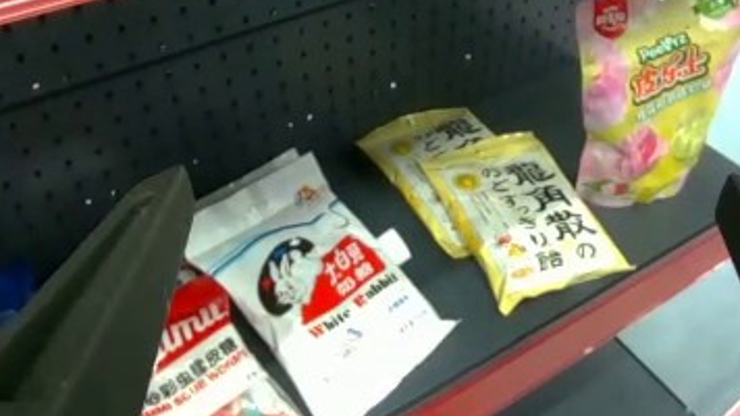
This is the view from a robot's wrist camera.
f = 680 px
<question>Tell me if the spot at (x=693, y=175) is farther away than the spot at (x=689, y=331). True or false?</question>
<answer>False.</answer>
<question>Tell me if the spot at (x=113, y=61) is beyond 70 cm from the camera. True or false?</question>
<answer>False.</answer>
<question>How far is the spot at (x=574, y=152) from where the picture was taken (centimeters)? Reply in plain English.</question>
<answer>The spot at (x=574, y=152) is at a depth of 69.5 cm.</answer>
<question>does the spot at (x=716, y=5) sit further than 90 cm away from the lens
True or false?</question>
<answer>False.</answer>
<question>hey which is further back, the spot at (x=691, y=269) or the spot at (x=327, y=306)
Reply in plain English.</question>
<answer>Of the spot at (x=691, y=269) and the spot at (x=327, y=306), the one with the larger depth is the spot at (x=691, y=269).</answer>
